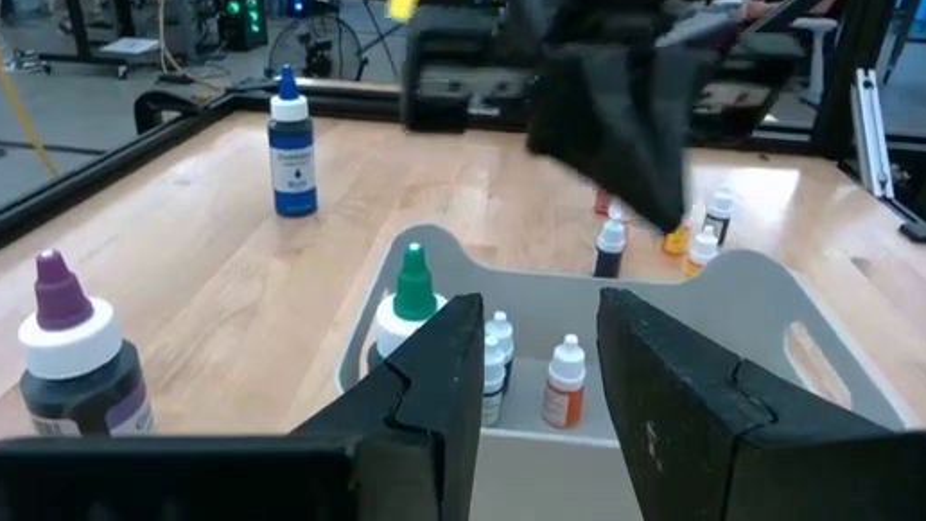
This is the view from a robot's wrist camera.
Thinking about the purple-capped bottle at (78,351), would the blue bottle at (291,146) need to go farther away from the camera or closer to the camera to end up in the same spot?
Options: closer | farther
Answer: closer
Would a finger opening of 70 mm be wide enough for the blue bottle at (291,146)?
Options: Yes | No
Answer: Yes
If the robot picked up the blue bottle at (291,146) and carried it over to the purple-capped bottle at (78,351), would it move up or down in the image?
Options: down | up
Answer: down
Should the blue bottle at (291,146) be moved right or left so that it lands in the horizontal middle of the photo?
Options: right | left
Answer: right
